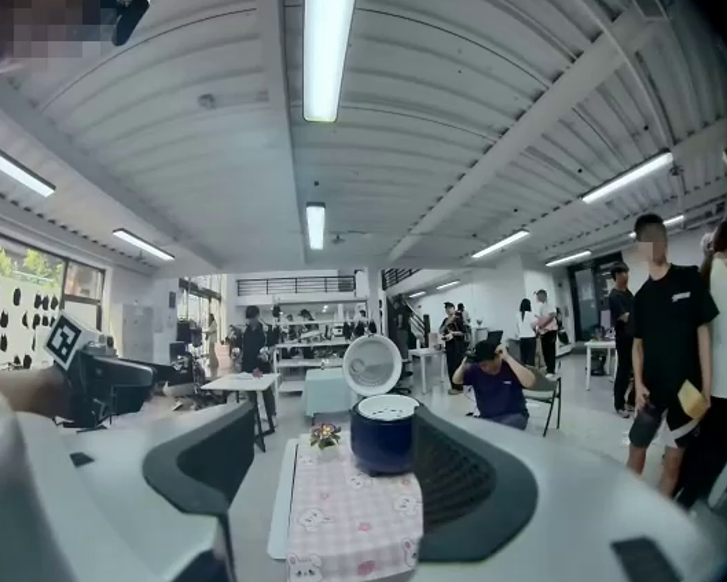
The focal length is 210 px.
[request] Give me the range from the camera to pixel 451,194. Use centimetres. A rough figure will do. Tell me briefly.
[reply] The range from the camera to pixel 451,194 is 249 cm.
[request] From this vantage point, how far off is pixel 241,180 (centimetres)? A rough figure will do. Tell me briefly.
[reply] Pixel 241,180 sits 186 cm from the camera.
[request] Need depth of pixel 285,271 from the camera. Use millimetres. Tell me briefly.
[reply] From the viewpoint of this photo, pixel 285,271 is 3963 mm away.
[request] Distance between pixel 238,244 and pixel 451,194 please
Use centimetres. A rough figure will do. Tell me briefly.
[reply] The real-world distance between pixel 238,244 and pixel 451,194 is approximately 335 cm.
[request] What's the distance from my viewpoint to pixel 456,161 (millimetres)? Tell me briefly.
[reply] Pixel 456,161 lies at roughly 2023 mm from the camera.
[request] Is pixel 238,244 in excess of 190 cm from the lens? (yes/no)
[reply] Yes
